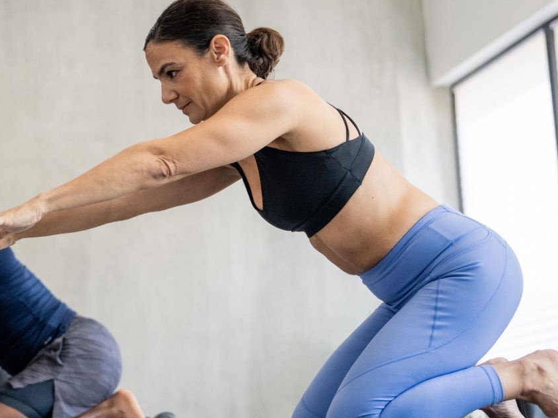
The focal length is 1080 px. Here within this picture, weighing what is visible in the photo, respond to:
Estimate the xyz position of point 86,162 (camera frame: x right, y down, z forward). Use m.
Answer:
(-0.90, -0.22, 5.03)

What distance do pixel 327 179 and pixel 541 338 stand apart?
3.15 meters

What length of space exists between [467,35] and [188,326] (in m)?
1.93

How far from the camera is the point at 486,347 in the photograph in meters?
2.08

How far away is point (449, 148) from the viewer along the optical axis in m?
5.58

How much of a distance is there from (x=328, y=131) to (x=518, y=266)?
483 mm

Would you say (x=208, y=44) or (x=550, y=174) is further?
(x=550, y=174)

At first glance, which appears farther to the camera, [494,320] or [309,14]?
[309,14]

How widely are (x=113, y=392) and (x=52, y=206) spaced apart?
155 centimetres

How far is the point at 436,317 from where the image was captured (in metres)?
1.98

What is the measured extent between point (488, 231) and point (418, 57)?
3615 millimetres

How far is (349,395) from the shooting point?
1.95m

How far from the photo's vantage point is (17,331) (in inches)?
109

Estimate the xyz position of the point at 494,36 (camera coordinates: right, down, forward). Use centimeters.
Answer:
(98, -79, 503)

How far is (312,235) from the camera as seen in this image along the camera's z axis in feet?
6.87

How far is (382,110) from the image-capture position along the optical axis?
17.9 ft

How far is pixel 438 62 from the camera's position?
554 centimetres

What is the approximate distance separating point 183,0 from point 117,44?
327 centimetres

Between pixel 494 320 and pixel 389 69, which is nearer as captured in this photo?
pixel 494 320

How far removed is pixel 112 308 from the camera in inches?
195

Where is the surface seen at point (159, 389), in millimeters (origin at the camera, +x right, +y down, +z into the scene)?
(-548, 825, 4940)
